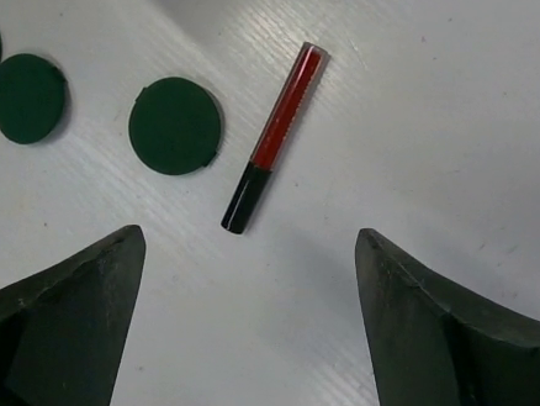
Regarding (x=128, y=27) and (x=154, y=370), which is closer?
(x=128, y=27)

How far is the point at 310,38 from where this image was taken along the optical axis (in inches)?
9.42

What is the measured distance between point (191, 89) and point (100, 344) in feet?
0.542

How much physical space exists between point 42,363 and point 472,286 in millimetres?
210

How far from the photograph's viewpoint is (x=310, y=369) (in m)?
0.269

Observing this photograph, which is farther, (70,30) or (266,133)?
(70,30)

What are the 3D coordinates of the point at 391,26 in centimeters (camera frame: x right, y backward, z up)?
(5.9, -23.0, 8.5)

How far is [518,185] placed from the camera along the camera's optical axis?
22.8 centimetres

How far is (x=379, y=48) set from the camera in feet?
0.763

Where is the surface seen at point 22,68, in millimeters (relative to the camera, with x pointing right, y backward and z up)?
(-144, -275, 78)

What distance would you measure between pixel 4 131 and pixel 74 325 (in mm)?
230

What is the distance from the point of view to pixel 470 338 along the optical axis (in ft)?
0.227

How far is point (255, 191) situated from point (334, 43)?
8.4cm

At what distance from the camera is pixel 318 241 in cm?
25.6

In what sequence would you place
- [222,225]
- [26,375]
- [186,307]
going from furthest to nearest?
[186,307], [222,225], [26,375]

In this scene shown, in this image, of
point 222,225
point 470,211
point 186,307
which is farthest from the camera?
point 186,307

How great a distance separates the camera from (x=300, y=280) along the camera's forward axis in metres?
0.261

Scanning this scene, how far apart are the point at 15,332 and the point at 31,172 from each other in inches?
9.52

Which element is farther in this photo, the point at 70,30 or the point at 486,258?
the point at 70,30

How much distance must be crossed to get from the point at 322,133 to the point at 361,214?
0.045m

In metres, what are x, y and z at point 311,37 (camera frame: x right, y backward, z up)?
(0.021, -0.239, 0.083)

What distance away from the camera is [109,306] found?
0.119 meters

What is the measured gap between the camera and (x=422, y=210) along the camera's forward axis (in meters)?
0.241
